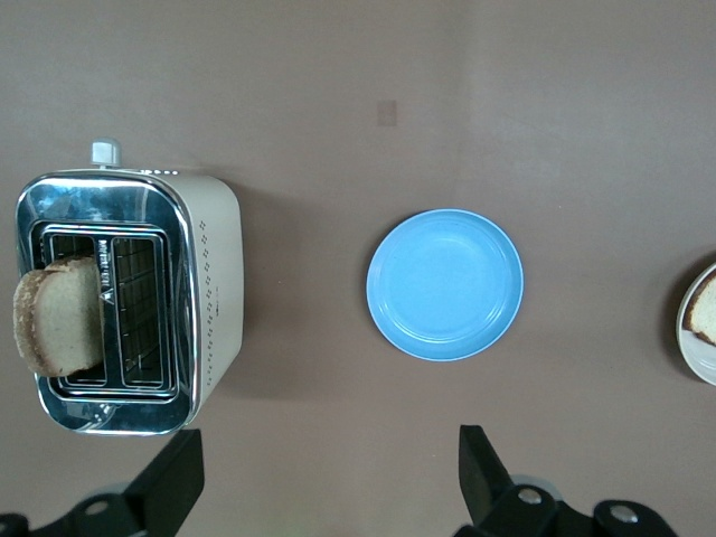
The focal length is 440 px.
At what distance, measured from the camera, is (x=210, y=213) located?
42.6 centimetres

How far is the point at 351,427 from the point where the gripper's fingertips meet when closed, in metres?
0.476

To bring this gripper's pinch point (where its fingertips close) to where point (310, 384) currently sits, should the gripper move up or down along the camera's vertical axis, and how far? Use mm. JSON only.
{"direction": "down", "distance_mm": 91}

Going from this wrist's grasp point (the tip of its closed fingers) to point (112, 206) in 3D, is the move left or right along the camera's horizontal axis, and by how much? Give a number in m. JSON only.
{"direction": "left", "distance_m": 0.199}

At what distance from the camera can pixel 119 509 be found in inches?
4.03

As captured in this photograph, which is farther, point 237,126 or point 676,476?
point 676,476

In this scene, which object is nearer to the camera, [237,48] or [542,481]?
[237,48]

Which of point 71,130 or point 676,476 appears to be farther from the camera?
point 676,476

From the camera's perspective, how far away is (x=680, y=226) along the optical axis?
557 millimetres

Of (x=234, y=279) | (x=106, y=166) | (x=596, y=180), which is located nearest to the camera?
(x=106, y=166)

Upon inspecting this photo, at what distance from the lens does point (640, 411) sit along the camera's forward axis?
61.3 centimetres

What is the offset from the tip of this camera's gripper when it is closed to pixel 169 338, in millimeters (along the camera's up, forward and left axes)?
(3, 229, 165)

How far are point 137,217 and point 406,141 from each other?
317 millimetres

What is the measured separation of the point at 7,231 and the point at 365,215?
17.92 inches

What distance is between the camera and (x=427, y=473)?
2.070 feet

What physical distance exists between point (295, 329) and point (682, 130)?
54.9 cm

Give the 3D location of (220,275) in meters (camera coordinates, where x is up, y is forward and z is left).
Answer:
(-0.002, 0.450, 0.146)

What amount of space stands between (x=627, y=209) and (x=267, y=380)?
0.524 meters

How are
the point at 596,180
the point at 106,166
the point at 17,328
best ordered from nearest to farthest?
the point at 17,328 < the point at 106,166 < the point at 596,180

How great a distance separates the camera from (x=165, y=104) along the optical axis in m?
0.516

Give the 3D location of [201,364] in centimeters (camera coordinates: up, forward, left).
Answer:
(-8.5, 40.6, 15.0)

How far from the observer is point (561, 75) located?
1.691 ft

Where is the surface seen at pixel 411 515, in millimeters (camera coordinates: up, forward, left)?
(-363, 647, -74)

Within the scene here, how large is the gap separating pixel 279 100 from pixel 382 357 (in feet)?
1.160

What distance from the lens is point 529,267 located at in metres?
0.566

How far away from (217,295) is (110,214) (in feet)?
0.413

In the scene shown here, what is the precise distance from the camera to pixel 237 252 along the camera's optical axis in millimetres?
513
